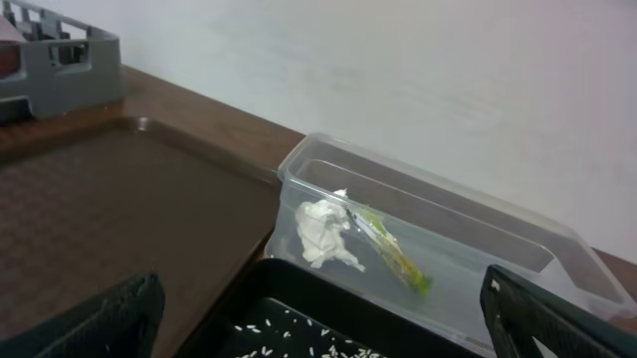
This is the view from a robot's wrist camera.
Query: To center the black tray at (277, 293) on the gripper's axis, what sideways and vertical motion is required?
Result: Left 3.5cm, down 14.4cm.
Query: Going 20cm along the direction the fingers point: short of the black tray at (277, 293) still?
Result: No.
